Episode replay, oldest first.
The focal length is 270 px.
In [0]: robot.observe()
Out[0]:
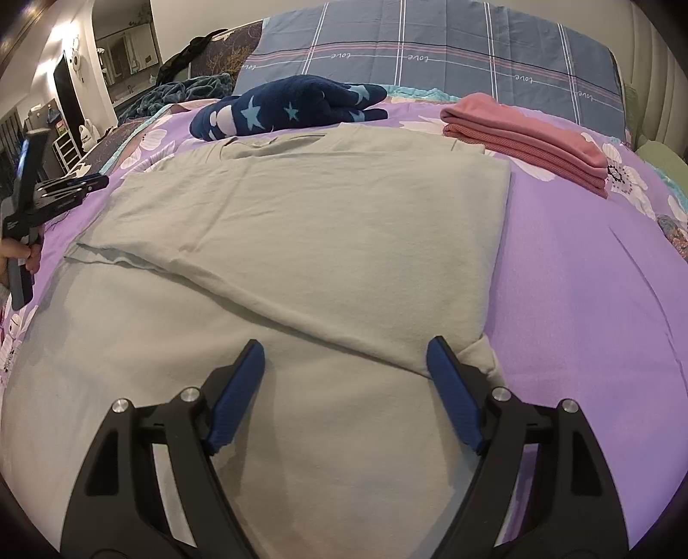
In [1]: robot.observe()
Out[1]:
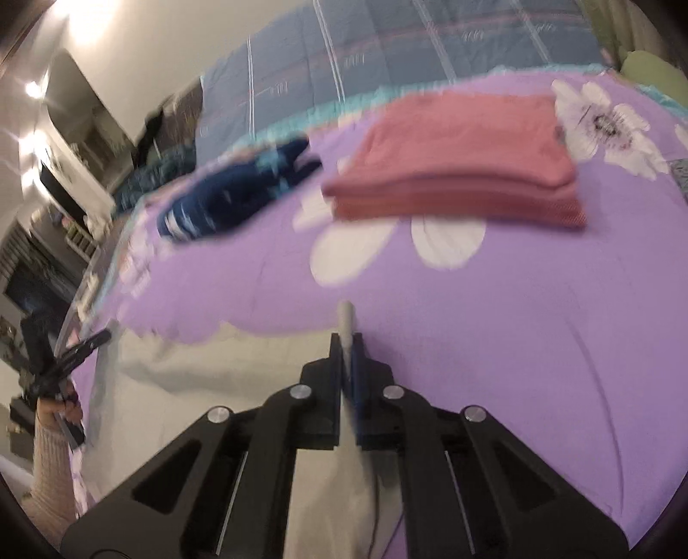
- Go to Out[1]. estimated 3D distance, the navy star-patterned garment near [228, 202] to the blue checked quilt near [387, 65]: 60.3 centimetres
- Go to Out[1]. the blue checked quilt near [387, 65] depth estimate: 55.0 centimetres
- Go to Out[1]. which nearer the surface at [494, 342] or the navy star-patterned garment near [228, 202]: The surface at [494, 342]
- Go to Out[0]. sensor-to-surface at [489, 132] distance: 19.8 centimetres
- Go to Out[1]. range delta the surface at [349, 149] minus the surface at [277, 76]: -29.3 centimetres
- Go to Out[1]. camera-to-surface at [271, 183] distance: 33.7 centimetres
